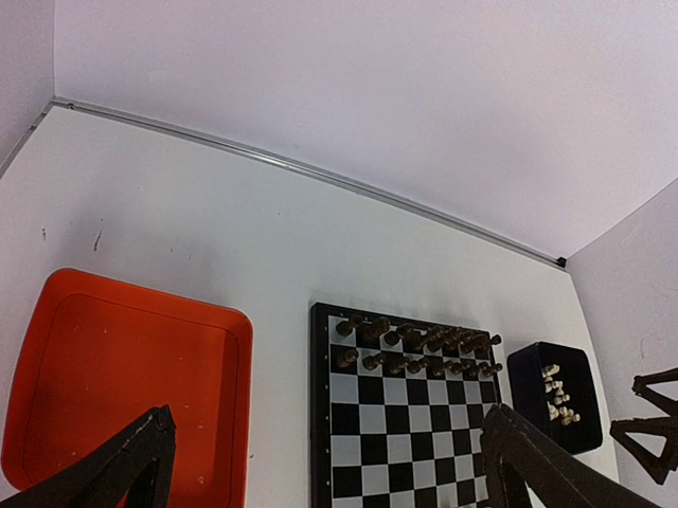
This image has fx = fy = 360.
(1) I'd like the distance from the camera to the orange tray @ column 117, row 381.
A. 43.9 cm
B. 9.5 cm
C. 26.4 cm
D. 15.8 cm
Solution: C. 26.4 cm
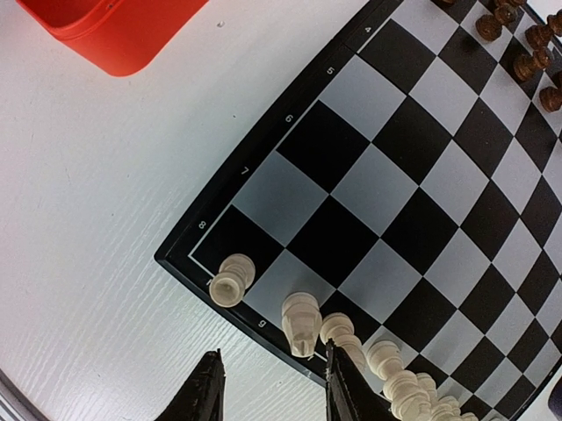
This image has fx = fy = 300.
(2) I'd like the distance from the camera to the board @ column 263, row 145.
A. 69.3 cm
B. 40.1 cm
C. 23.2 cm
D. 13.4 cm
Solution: D. 13.4 cm
